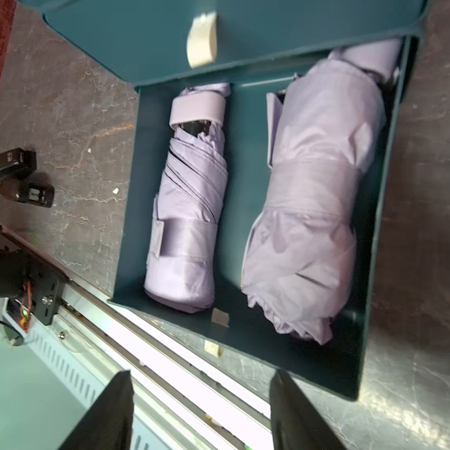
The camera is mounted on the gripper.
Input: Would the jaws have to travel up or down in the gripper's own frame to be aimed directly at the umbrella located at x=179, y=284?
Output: down
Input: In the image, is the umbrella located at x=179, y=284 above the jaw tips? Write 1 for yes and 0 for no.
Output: 1
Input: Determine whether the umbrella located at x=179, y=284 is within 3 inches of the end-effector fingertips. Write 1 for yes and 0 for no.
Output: 0
